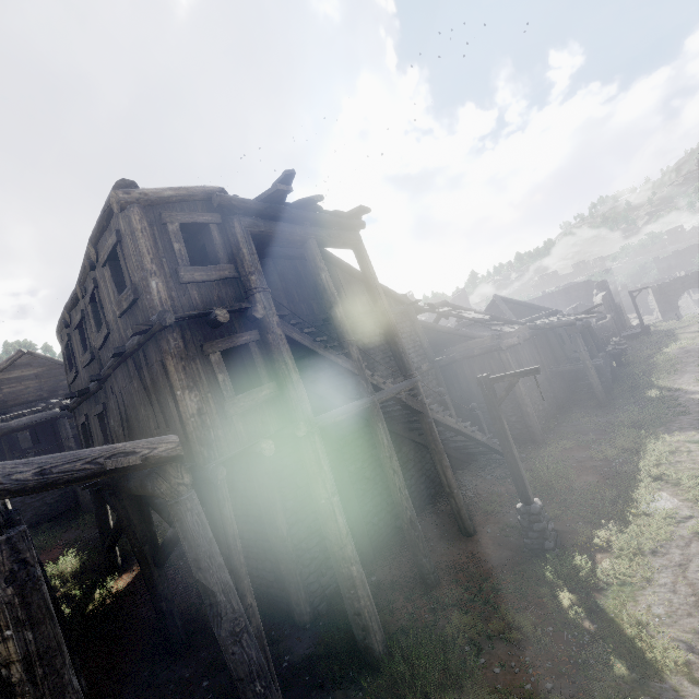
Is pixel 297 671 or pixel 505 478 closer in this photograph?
pixel 297 671

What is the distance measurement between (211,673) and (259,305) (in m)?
8.29

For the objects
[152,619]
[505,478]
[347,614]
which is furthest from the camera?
[505,478]

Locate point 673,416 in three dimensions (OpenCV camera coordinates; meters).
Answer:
(13.45, 2.79, 14.52)

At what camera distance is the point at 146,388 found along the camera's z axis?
289 inches

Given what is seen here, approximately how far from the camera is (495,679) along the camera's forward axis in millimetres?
6125

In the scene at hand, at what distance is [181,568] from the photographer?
38.9 ft

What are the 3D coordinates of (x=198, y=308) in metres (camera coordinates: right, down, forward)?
(-3.07, -0.83, 7.08)

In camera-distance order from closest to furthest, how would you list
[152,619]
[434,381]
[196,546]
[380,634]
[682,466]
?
[196,546] → [380,634] → [152,619] → [682,466] → [434,381]

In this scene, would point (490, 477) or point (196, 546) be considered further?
point (490, 477)

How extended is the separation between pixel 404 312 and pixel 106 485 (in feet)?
41.3

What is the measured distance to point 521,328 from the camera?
790 inches

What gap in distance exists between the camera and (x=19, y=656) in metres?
3.81

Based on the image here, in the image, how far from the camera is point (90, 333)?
9.83 metres

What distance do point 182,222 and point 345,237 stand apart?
4.95 m

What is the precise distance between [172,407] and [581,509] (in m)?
11.5

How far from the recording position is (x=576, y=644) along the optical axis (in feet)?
20.7

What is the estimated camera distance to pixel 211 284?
749 cm

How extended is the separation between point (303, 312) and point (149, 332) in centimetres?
577

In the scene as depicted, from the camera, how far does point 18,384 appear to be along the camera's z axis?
1847 centimetres

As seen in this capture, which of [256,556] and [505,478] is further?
[505,478]

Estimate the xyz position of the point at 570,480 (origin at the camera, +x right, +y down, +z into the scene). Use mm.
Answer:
(7880, 4650, 12453)

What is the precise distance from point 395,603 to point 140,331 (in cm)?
863
